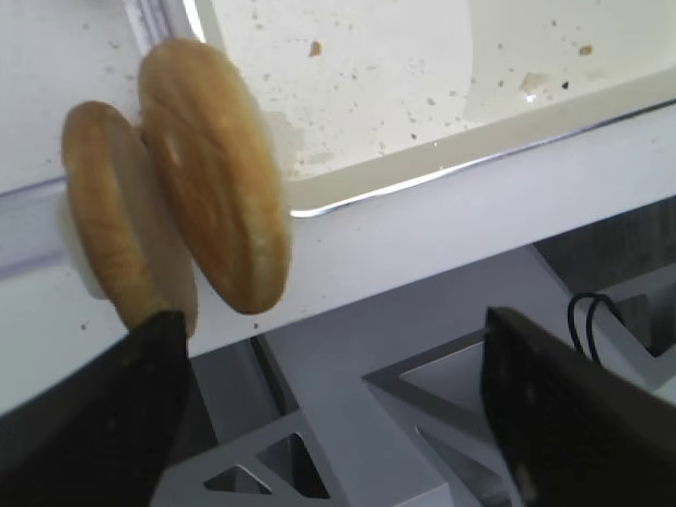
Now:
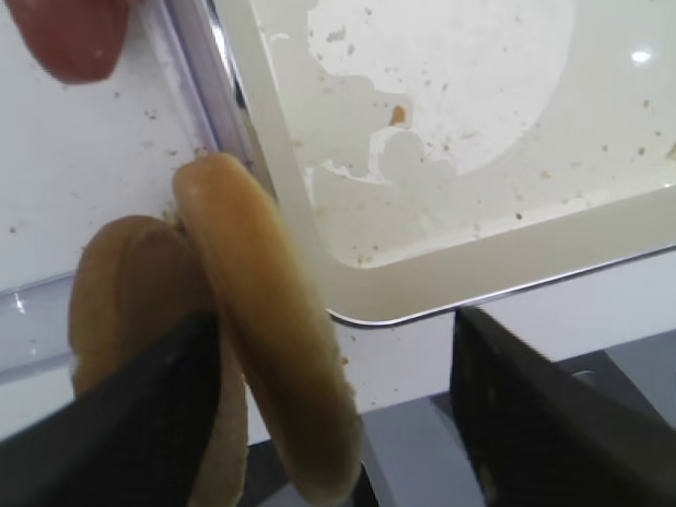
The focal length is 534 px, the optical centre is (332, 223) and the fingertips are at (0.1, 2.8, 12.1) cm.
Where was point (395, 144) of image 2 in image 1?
[314, 73]
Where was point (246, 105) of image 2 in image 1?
[198, 24]
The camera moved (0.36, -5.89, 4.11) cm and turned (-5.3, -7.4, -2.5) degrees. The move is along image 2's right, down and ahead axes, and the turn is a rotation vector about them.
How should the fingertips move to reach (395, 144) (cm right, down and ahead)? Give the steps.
Match in image 1: (314, 73)
Lens distortion: small
Corrected for the turn = (314, 73) rotated by (5.3, 7.4, 2.5) degrees = (392, 18)
Disparity in y = 18 - 144 = -126 px
Pixels from centre = 18 - 223 = -205 px
Depth = (focal length × move down - pixels from centre × move ahead) / disparity = (534 × (-5.89) - (-205) × 4.11) / (-126) = (-3145.26 - (-842.55)) / (-126) = -2302.71 / (-126) = 18.3 cm
Right of the camera = (x - centre x) × depth / focal length = (395 - 332) × 18.3 / 534 = 2.2 cm
Down from the camera = (y - centre y) × depth / focal length = (144 - 223) × 18.3 / 534 = -2.7 cm
From the fingertips = (right, down, depth) - fingertips = (2.2, -2.7, 18.3) - (0.1, 2.8, 12.1) = (2.1, -5.5, 6.2) cm
If I closed now, would that point be between the fingertips? no
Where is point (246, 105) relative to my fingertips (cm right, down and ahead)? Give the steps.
Match in image 1: (198, 24)
Lens distortion: small
Corrected for the turn = (198, 24) rotated by (5.3, 7.4, 2.5) degrees = (276, -33)
Disparity in y = -33 - 105 = -138 px
Pixels from centre = -33 - 223 = -256 px
Depth = (focal length × move down - pixels from centre × move ahead) / disparity = (534 × (-5.89) - (-256) × 4.11) / (-138) = (-3145.26 - (-1052.16)) / (-138) = -2093.1 / (-138) = 15.2 cm
Right of the camera = (x - centre x) × depth / focal length = (246 - 332) × 15.2 / 534 = -2.4 cm
Down from the camera = (y - centre y) × depth / focal length = (105 - 223) × 15.2 / 534 = -3.4 cm
From the fingertips = (right, down, depth) - fingertips = (-2.4, -3.4, 15.2) - (0.1, 2.8, 12.1) = (-2.5, -6.2, 3.1) cm
If I closed now, would that point be between the fingertips? no
